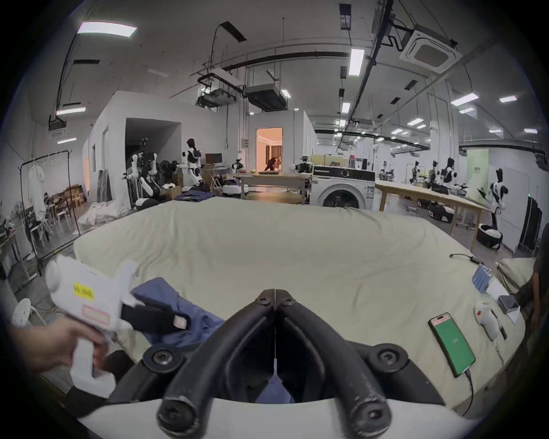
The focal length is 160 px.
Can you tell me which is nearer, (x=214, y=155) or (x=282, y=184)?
(x=282, y=184)

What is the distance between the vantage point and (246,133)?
6031 millimetres

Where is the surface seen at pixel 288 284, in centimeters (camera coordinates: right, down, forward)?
(3.3, 15.2, 36.1)

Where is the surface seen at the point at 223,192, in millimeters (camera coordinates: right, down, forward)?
(-1369, -728, 4179)

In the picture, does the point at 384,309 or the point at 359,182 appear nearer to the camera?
the point at 384,309

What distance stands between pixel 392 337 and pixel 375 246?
37.8 centimetres

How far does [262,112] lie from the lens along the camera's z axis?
224.84 inches

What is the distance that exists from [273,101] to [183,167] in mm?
3816

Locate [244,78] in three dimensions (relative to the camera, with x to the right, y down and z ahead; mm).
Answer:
(-1130, -5239, 4446)

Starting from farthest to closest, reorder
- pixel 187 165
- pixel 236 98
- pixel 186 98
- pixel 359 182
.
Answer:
1. pixel 236 98
2. pixel 186 98
3. pixel 187 165
4. pixel 359 182

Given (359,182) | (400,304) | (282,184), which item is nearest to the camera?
(400,304)

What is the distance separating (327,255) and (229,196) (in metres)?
3.97

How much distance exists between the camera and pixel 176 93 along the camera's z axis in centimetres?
373.1

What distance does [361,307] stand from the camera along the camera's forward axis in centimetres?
27.8

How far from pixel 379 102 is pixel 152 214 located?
987.4 cm

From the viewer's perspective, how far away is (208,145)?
5151 millimetres

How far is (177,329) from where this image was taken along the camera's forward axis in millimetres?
205

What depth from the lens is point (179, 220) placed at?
73.4cm

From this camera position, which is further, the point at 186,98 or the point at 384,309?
the point at 186,98

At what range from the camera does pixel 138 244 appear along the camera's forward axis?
481mm

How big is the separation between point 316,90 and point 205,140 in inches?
238.01

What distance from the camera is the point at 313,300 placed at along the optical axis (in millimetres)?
310

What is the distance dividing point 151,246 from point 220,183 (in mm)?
4241
